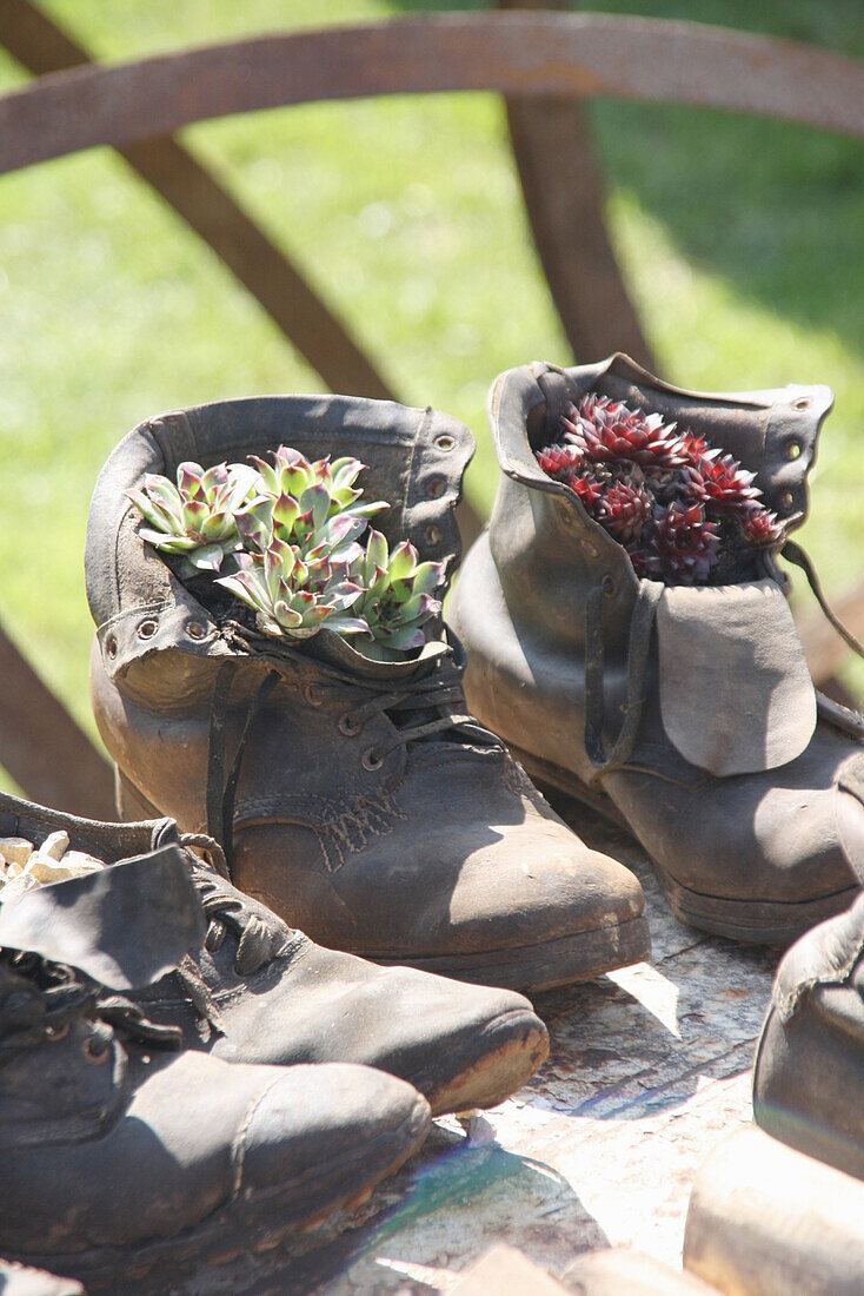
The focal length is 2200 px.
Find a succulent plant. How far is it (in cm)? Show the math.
Position in the image: (294, 547)
Opposite edges: (146, 481), (438, 609)
Size in the image = √((438 − 146)² + (609 − 481)²) = 319 px
Actual size ≈ 12.3 cm
Depth = focal length × actual size ÷ size in the image = 2200 × 12.3 ÷ 319 = 84.8 cm
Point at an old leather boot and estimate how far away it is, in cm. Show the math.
Position in the image: (339, 728)
Opposite edges: (127, 438), (537, 987)
Size in the image = √((537 − 127)² + (987 − 438)²) = 685 px
Actual size ≈ 26.2 cm
Depth = focal length × actual size ÷ size in the image = 2200 × 26.2 ÷ 685 = 84.1 cm
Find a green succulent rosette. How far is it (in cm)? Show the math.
Position in the image: (194, 513)
Opposite edges: (148, 542), (257, 475)
Size in the image = √((257 − 148)² + (542 − 475)²) = 128 px
Actual size ≈ 5.0 cm
Depth = focal length × actual size ÷ size in the image = 2200 × 5.0 ÷ 128 = 85.9 cm
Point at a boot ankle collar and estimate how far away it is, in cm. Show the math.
Position in the image: (711, 415)
Opposite edges: (489, 402), (815, 438)
Size in the image = √((815 − 489)² + (438 − 402)²) = 328 px
Actual size ≈ 13.9 cm
Depth = focal length × actual size ÷ size in the image = 2200 × 13.9 ÷ 328 = 93.2 cm
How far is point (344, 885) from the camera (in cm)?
82.0
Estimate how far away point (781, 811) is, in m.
0.851
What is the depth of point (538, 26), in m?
1.179
